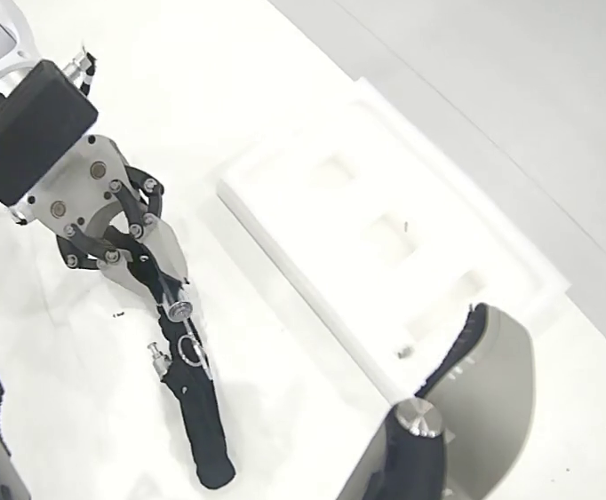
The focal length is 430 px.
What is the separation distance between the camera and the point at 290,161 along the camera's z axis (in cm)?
47.3

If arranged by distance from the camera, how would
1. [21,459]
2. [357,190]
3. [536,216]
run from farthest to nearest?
[536,216]
[357,190]
[21,459]

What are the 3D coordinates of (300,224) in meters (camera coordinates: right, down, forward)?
(-0.004, -0.025, 0.449)

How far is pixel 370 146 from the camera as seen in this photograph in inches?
19.54

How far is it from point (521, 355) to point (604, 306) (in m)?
1.331

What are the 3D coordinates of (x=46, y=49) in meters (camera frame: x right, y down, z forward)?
(-0.331, -0.266, 0.516)

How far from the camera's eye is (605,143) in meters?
1.407

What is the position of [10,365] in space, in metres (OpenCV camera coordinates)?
(-0.298, 0.117, 0.373)

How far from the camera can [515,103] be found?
1407 millimetres

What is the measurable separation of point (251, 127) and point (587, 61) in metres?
1.439

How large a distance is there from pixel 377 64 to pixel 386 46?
0.256 feet

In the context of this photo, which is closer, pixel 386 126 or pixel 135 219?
pixel 135 219

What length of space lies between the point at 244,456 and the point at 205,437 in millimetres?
49

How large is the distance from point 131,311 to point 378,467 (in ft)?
1.277

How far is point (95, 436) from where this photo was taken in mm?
365

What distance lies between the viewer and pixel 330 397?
422mm

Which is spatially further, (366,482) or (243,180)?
(243,180)

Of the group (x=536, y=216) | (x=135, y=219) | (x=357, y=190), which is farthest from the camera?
(x=536, y=216)

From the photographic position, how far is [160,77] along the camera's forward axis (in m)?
0.526

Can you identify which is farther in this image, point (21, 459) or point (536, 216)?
point (536, 216)

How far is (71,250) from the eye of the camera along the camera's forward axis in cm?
27.9

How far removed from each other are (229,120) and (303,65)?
4.78 inches

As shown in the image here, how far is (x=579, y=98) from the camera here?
1.456 meters
